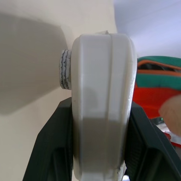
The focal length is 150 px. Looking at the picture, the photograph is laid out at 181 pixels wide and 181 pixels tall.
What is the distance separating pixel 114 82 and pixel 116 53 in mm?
13

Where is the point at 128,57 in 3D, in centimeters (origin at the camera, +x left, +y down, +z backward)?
(-1.6, -1.4, -6.5)

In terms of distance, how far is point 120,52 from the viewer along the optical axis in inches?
2.57

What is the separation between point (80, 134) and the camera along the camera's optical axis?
0.067 m

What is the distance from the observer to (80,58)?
0.212ft

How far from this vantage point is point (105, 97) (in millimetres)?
65

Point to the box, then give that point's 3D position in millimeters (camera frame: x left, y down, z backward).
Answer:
[100, 94], at (-4, 2, -65)

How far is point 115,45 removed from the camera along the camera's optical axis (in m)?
0.066

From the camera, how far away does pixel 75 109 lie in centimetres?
6.6

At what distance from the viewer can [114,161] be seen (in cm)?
7.3

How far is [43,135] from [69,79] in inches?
1.14

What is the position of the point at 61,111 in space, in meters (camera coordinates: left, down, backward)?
(0.014, 0.010, -0.071)

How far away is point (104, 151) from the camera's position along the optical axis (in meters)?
0.070
